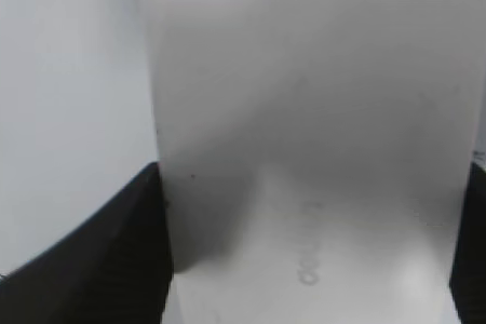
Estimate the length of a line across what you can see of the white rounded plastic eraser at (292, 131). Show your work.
Physical size ≈ 6.2 cm
Opposite edges: (158, 131), (475, 131)
Size in pixels = 475 - 158 = 317 px
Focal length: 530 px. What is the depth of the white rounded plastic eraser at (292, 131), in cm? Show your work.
Depth = focal length · physical size / size in pixels = 530 · 6.2 / 317 = 10.4 cm
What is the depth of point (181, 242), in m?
0.112
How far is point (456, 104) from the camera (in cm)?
10.0
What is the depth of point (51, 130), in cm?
17.5
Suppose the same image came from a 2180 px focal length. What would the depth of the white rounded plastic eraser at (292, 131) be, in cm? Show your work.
Depth = focal length · physical size / size in pixels = 2180 · 6.2 / 317 = 42.6 cm
